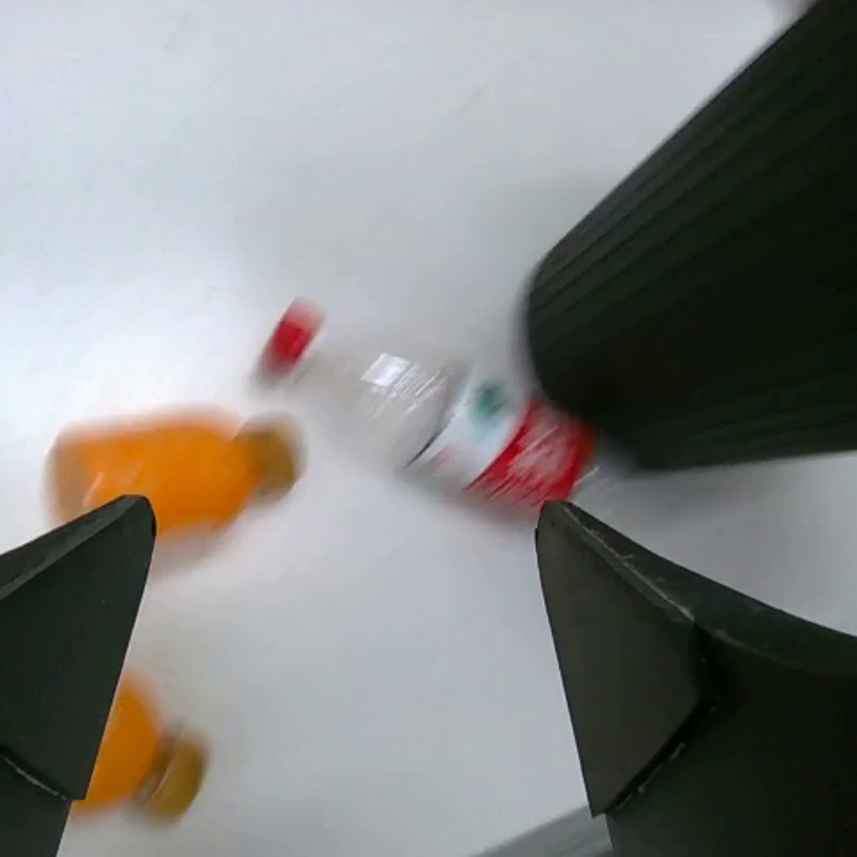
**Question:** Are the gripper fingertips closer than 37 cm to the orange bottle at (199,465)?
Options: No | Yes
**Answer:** Yes

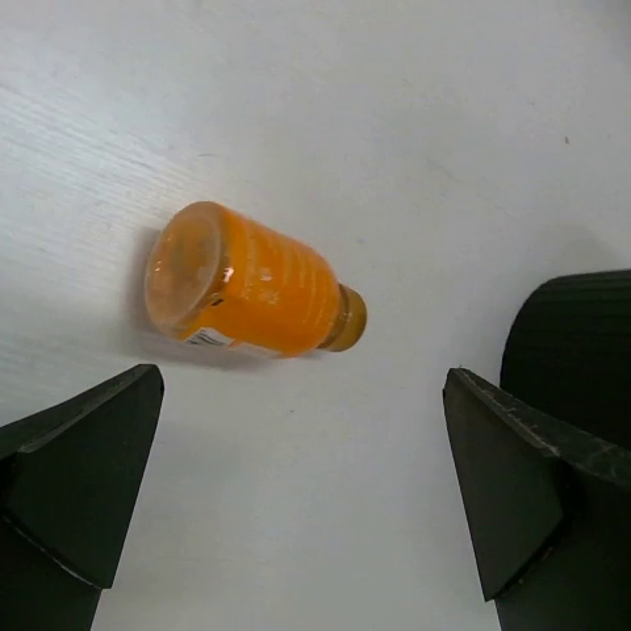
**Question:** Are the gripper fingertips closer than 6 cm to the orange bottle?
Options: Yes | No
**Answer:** No

